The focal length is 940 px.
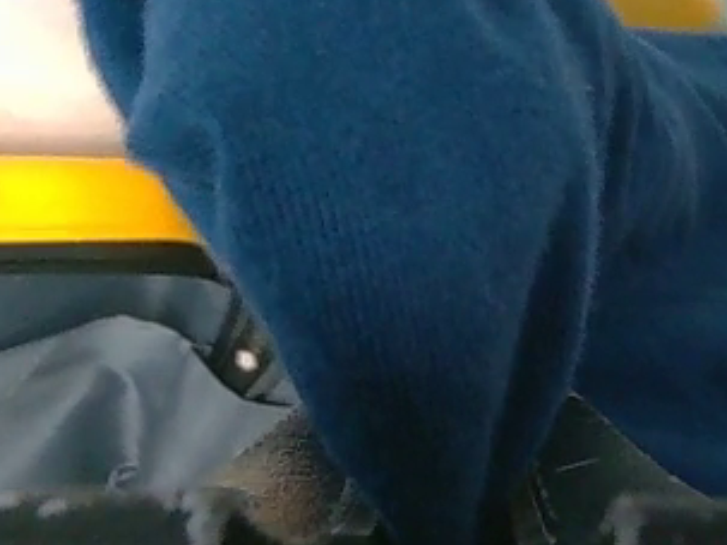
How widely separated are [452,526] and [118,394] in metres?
0.665

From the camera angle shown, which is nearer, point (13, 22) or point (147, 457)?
point (13, 22)

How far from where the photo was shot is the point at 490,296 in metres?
0.085

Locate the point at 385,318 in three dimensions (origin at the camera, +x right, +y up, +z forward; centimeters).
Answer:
(0.2, -0.4, 8.2)

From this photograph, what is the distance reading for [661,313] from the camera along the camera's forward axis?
0.605 ft

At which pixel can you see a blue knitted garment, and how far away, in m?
(404,174), 0.085 m

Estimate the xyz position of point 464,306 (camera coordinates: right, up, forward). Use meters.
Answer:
(0.009, -0.003, 0.083)

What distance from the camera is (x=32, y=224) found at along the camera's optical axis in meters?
0.488

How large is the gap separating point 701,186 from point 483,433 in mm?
137

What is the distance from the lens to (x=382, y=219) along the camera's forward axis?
0.084 m

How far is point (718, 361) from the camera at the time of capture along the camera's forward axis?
0.188m

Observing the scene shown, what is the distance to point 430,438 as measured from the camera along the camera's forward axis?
8.3cm

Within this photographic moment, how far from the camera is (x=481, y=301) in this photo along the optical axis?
0.277 feet

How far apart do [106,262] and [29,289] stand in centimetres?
11.6

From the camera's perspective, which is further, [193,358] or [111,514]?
[193,358]

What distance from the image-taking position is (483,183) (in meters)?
0.088

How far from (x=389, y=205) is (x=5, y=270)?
1.396 feet

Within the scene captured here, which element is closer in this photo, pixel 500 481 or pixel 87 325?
pixel 500 481
